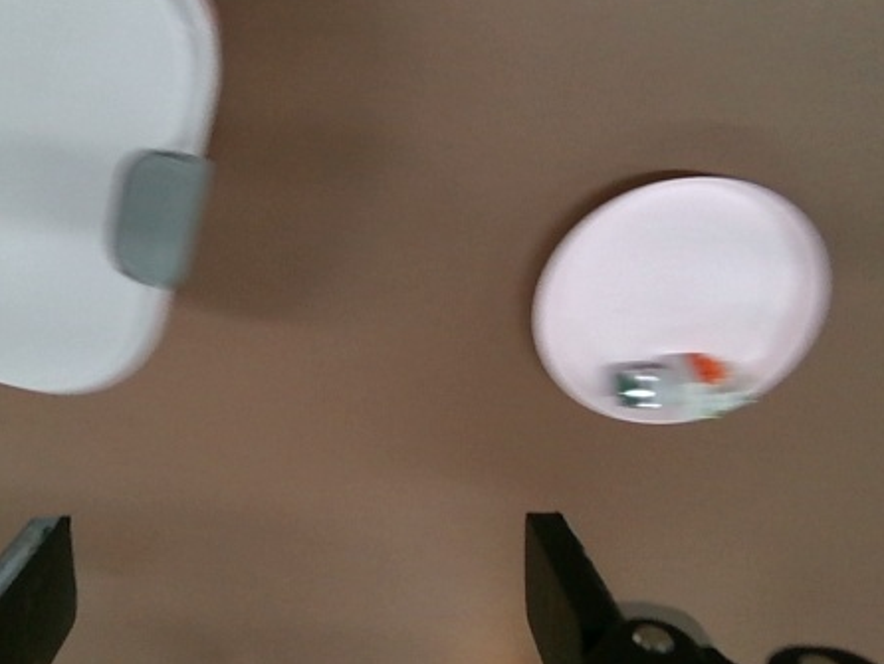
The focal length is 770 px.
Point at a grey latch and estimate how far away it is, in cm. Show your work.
Pixel: (159, 217)
Opposite edges: (114, 206), (197, 226)
Size in pixels = √((197 − 114)² + (226 − 206)²) = 85 px
Real size ≈ 3.8 cm
Distance = focal length × real size ÷ size in pixels = 770 × 3.8 ÷ 85 = 34.4 cm
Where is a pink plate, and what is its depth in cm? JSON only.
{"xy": [682, 288], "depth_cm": 51.6}
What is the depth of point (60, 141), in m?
0.338
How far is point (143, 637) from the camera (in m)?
0.677
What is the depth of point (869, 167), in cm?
48.0
